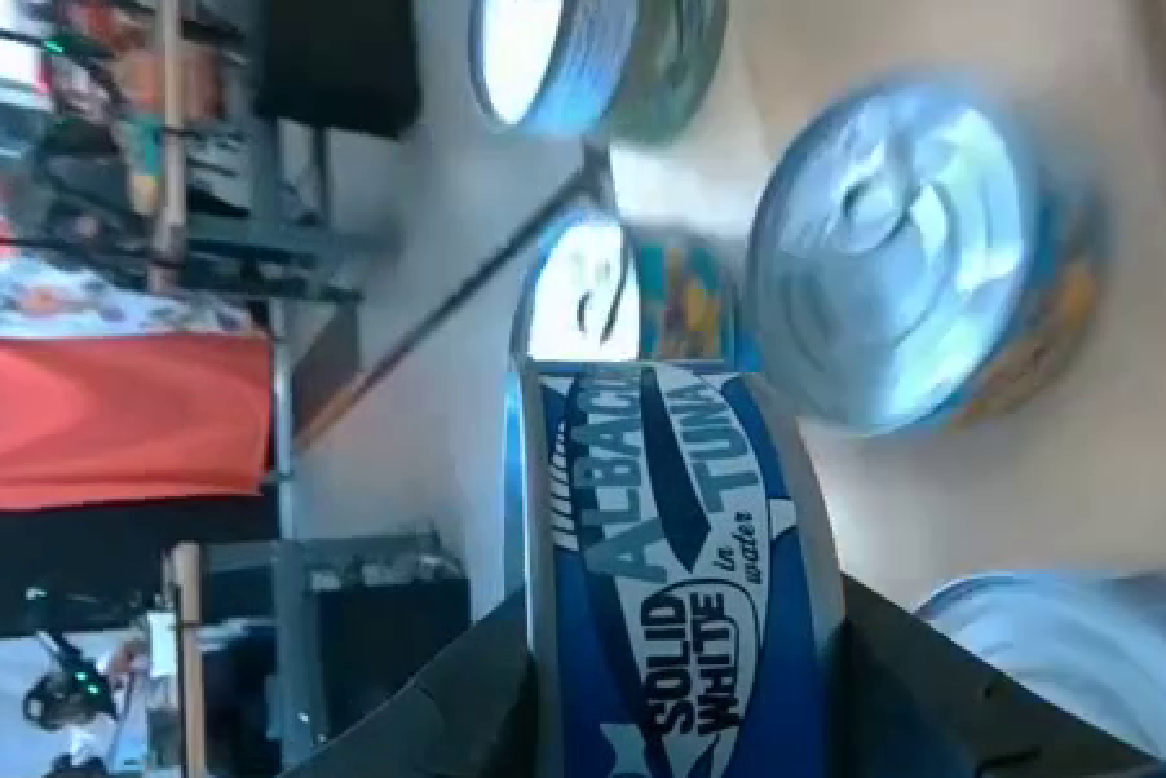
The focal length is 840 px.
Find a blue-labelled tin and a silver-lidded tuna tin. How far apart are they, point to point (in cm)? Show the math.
Blue-labelled tin: pixel (683, 577), depth ≈ 8.4 cm
Silver-lidded tuna tin: pixel (929, 236), depth ≈ 15.7 cm
Difference across the image ≈ 7.6 cm
Depth difference = 15.7 − 8.4 = 7.3 cm
Distance = √(difference across the image² + depth difference²) = √(7.6² + 7.3²) = 10.5 cm
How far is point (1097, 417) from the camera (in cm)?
18.8
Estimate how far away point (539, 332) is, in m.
0.282
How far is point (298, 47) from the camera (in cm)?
289.4
